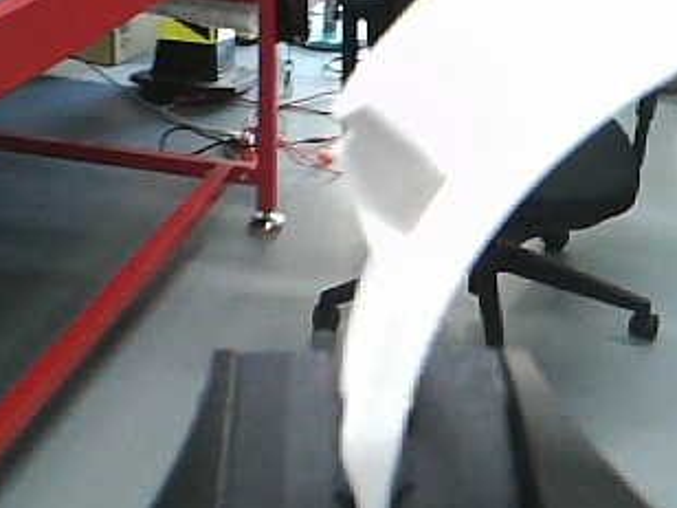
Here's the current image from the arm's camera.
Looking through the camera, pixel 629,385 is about 207.5 cm away.
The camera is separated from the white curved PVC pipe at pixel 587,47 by 8.9 cm.
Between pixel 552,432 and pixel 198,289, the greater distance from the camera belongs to pixel 198,289.
